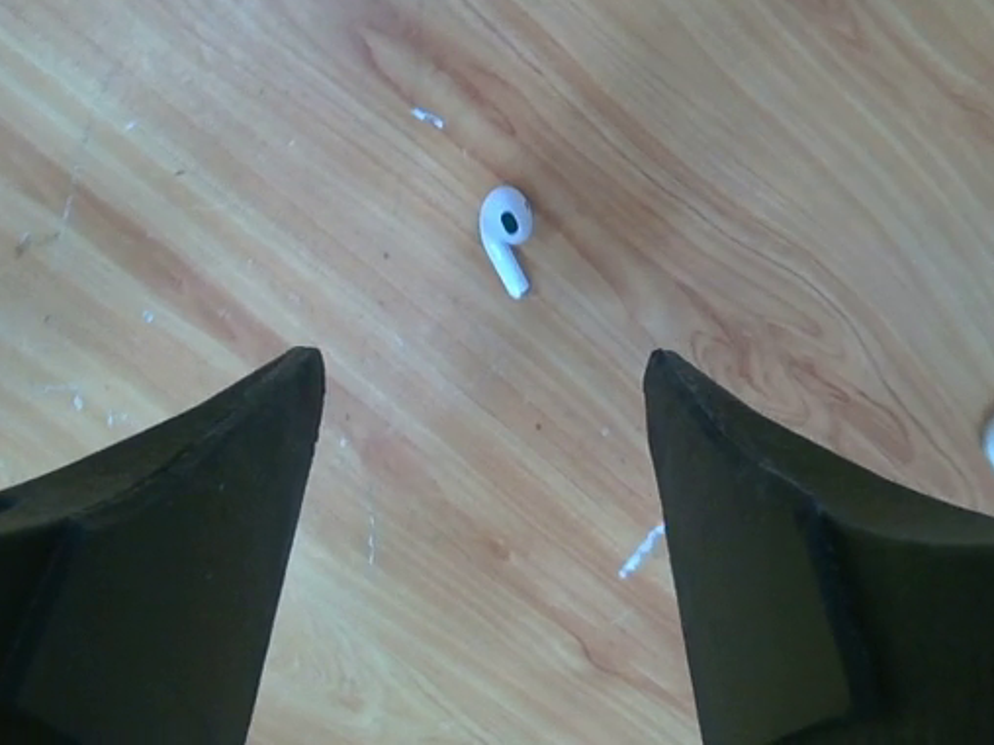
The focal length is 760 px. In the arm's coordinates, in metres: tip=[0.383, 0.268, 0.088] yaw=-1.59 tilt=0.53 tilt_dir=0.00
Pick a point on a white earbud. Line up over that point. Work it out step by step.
White earbud: pixel (505, 221)
Spot straight below the gripper: (494, 264)
Error right in the picture ≈ 0.004 m
Error up in the picture ≈ 0.013 m
Picture right, in the arm's axes = (cos(yaw), sin(yaw)) = (cos(-1.59), sin(-1.59)) = (-0.019, -1.000)
Picture up, in the arm's axes = (-sin(yaw), cos(yaw)) = (1.000, -0.019)
Move = error right × picture right + error up × picture up = 0.004 × (-0.019, -1.000) + 0.013 × (1.000, -0.019) = (0.013, -0.004) m
Goal = tip + move = (0.383, 0.268) + (0.013, -0.004) = (0.396, 0.264) m
Length of the move = √(0.013² + (-0.004)²) = 0.014 m
Lined up before moving (within 0.02 m)? 0.014 < 0.02, so yes
